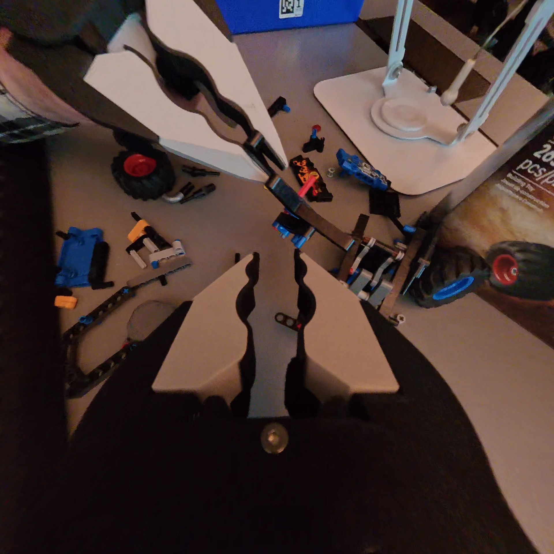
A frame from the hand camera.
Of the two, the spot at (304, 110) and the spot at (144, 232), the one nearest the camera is the spot at (144, 232).
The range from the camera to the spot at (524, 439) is 17.1 cm.
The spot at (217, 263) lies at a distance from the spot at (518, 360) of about 27.1 cm.
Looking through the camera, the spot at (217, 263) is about 21.7 cm away.
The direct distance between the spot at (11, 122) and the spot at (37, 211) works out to 6.9 cm.
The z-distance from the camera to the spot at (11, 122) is 18.3 cm.
